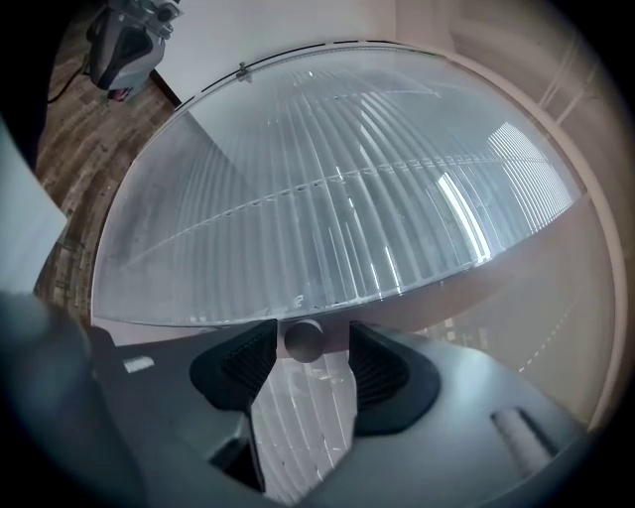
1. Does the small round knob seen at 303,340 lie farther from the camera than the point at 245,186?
No.
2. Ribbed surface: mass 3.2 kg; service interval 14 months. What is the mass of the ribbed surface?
3.2 kg
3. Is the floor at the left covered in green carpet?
No, it's brown and wood-look.
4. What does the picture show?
A wide-angle view past two dark gripper fingers toward a shiny, ribbed, pale surface with a small round grey knob, with a wood-look floor and part of a grey device at the upper left.
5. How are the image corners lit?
They are dark, almost black.
